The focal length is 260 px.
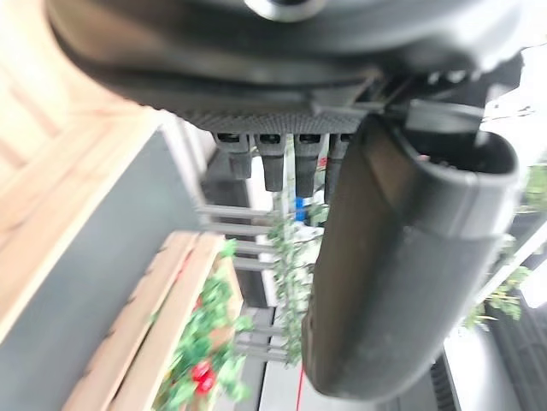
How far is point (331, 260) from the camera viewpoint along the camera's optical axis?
0.082 metres

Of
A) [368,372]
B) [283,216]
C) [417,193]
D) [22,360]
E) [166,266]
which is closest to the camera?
[417,193]

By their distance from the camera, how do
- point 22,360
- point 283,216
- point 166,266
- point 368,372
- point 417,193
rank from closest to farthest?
point 417,193, point 368,372, point 22,360, point 166,266, point 283,216

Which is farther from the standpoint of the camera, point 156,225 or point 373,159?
point 156,225

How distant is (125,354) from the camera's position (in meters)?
0.491

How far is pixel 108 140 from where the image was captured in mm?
385

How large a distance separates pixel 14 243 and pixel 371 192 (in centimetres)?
38.3

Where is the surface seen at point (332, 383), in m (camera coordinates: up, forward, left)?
(-0.056, 0.085, -0.015)

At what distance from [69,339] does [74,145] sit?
12.94 inches

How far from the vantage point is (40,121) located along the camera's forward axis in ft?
1.145

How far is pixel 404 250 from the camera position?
0.061 meters

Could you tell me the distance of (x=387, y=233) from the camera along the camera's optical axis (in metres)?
0.061

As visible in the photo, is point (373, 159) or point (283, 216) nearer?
point (373, 159)

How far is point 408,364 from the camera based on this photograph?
7.6 cm

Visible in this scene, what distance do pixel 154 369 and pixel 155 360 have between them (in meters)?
0.015

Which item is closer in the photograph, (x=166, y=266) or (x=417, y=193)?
(x=417, y=193)

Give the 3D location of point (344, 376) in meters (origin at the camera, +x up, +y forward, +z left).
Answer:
(-0.051, 0.080, -0.018)

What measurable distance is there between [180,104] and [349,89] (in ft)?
0.122

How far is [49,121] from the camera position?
36.1 centimetres

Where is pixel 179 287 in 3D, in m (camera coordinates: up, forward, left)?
(-0.172, 0.600, 0.247)

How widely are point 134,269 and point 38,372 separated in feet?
0.778

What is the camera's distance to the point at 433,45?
0.146ft
